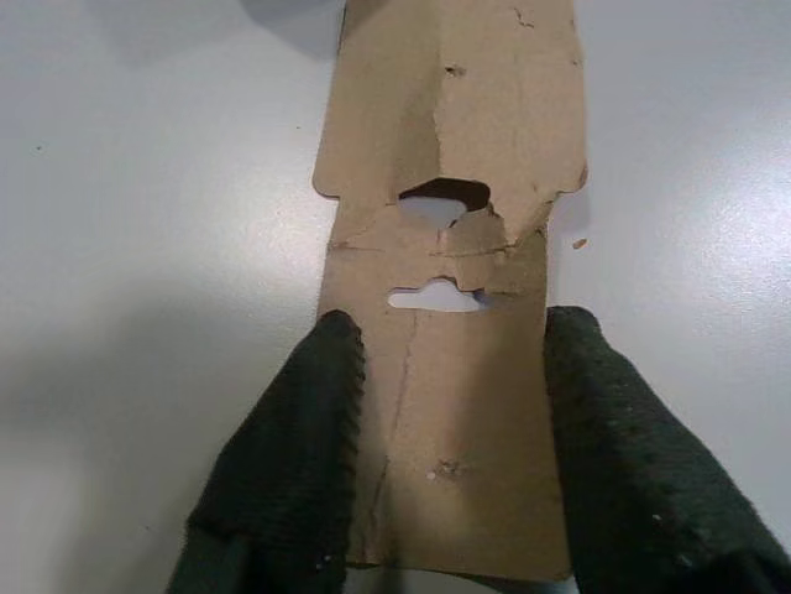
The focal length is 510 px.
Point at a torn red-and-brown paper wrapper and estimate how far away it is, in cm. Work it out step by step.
Position in the image: (457, 98)
Opposite edges: (324, 281), (543, 289)
Size in the image = sqrt((543 - 324)**2 + (289 - 281)**2) = 219 px
Physical size ~ 4.6 cm
Distance from the camera = focal length * physical size / size in the image = 510 * 4.6 / 219 = 10.7 cm
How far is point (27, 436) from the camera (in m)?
0.10
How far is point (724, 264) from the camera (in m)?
0.11
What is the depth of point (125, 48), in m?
0.13
